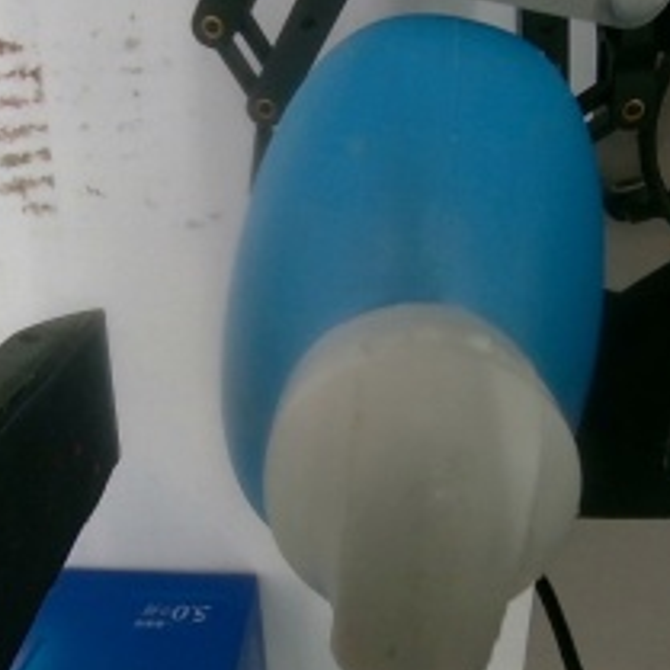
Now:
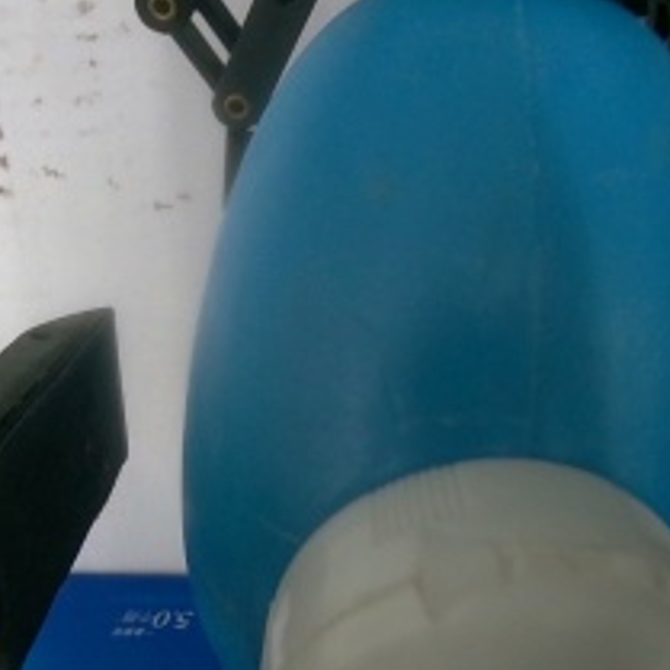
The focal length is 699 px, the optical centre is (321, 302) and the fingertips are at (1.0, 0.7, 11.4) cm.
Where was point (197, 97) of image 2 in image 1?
[228, 121]
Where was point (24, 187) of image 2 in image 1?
[67, 204]
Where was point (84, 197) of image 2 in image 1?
[123, 214]
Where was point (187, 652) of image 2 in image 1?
[206, 645]
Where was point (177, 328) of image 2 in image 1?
[208, 334]
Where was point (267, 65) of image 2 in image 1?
[290, 76]
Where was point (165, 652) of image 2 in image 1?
[185, 643]
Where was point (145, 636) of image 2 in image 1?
[166, 628]
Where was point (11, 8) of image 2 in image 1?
[64, 43]
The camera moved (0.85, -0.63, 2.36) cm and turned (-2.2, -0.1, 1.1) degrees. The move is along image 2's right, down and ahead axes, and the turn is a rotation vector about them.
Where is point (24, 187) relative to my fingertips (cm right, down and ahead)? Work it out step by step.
Same point in image 1: (67, 204)
Lens distortion: small
Without the rotation = (67, 204) rotated by (2.2, 0.1, -1.1) degrees = (65, 181)
Disparity in x = 65 - 24 = 41 px
Pixels from centre = 65 - 321 = -256 px
Depth = (focal length * move right - pixels from centre * move ahead) / disparity = (699 * 0.85 - (-256) * 2.36) / 41 = (594.15 - (-604.16)) / 41 = 1198.31 / 41 = 29.2 cm
Right of the camera = (x - centre x) * depth / focal length = (24 - 321) * 29.2 / 699 = -12.4 cm
Down from the camera = (y - centre y) * depth / focal length = (187 - 302) * 29.2 / 699 = -4.8 cm
From the fingertips = (right, down, depth) - fingertips = (-12.4, -4.8, 29.2) - (1.0, 0.7, 11.4) = (-13.4, -5.5, 17.8) cm
If I closed now, would that point be between the fingertips? no
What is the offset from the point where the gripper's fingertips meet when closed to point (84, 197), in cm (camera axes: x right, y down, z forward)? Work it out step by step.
Same point in image 1: (123, 214)
Lens distortion: small
Without the rotation = (123, 214) rotated by (2.2, 0.1, -1.1) degrees = (121, 190)
Disparity in x = 121 - 84 = 37 px
Pixels from centre = 121 - 321 = -200 px
Depth = (focal length * move right - pixels from centre * move ahead) / disparity = (699 * 0.85 - (-200) * 2.36) / 37 = (594.15 - (-472)) / 37 = 1066.15 / 37 = 28.8 cm
Right of the camera = (x - centre x) * depth / focal length = (84 - 321) * 28.8 / 699 = -9.8 cm
Down from the camera = (y - centre y) * depth / focal length = (197 - 302) * 28.8 / 699 = -4.3 cm
From the fingertips = (right, down, depth) - fingertips = (-9.8, -4.3, 28.8) - (1.0, 0.7, 11.4) = (-10.8, -5.0, 17.4) cm
If I closed now, would that point be between the fingertips? no
